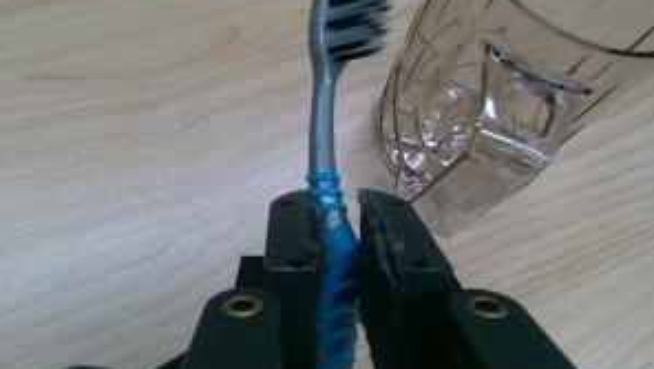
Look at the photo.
quick q: the surface at (597, 330) farther from cam than the surface at (648, 131)?
no

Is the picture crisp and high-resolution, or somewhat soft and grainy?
Somewhat soft and grainy

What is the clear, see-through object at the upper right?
A transparent cup or glass

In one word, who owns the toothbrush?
Unknown; the photo can't tell.

I want to know how far the mug at (529, 71) is from the camera.
141 mm

